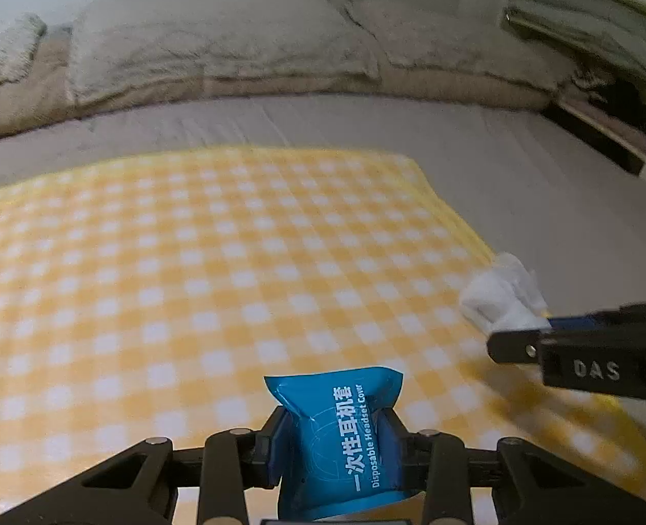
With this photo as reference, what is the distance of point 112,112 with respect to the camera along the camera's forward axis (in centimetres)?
62.9

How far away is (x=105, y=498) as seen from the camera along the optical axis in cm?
5.6

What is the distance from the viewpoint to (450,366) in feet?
0.877

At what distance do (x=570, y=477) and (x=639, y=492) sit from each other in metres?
0.262

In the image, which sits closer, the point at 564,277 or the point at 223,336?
the point at 223,336

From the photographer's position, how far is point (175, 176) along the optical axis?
42.9 centimetres

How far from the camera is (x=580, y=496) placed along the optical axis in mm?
53

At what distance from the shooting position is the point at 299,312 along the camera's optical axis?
0.290m

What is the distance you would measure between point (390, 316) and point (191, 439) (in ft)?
0.591

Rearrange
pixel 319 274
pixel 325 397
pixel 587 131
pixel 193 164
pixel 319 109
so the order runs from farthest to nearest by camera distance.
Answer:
pixel 587 131
pixel 319 109
pixel 193 164
pixel 319 274
pixel 325 397

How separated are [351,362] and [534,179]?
0.587 m

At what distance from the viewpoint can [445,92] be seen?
94.3 cm

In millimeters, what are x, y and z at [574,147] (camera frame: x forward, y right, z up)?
(931, 735, 379)

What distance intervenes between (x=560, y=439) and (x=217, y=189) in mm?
411

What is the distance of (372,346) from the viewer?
10.76 inches

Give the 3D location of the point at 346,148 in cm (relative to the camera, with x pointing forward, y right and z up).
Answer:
(56.4, 3.4, 17.4)

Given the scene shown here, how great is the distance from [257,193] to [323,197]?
2.90 inches

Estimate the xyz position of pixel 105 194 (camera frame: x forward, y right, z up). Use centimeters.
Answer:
(38.7, -24.9, 8.7)

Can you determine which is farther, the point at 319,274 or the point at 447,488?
the point at 319,274

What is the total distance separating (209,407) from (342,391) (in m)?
0.114

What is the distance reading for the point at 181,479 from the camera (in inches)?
3.32

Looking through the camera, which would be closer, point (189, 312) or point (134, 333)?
point (134, 333)

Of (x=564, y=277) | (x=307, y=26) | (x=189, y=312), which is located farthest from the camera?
(x=307, y=26)
